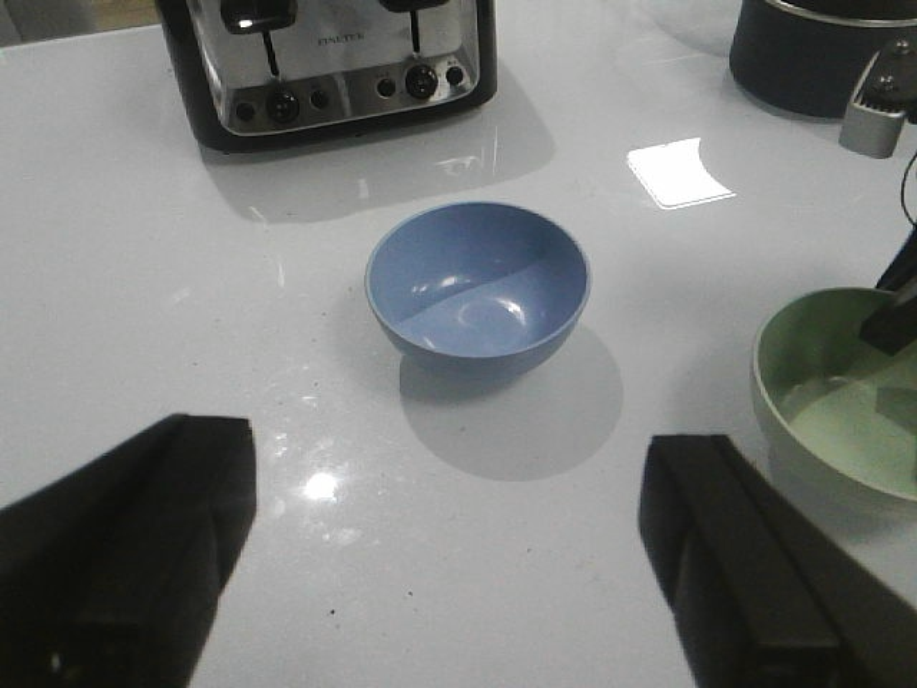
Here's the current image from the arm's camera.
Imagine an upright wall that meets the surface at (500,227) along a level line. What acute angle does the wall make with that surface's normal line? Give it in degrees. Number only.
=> 63
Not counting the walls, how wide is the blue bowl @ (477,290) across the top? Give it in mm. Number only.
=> 130
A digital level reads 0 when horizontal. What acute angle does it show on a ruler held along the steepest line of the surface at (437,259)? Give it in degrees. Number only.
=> 61
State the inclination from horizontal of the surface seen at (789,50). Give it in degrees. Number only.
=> 88
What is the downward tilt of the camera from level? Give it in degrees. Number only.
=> 49
